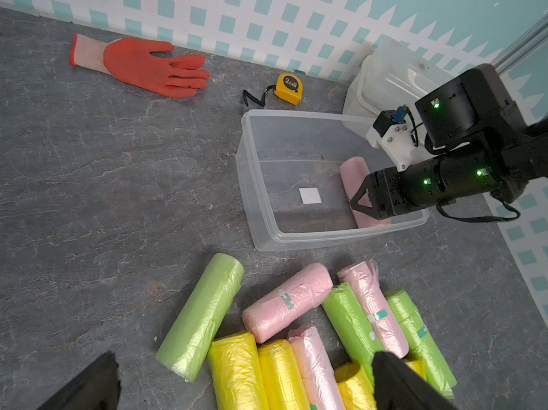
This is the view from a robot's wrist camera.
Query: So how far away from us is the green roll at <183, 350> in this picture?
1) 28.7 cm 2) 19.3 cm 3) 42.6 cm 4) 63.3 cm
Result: 1
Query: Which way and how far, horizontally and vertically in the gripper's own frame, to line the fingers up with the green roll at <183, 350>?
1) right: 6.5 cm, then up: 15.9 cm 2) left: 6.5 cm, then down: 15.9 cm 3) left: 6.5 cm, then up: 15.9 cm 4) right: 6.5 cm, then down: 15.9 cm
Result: 2
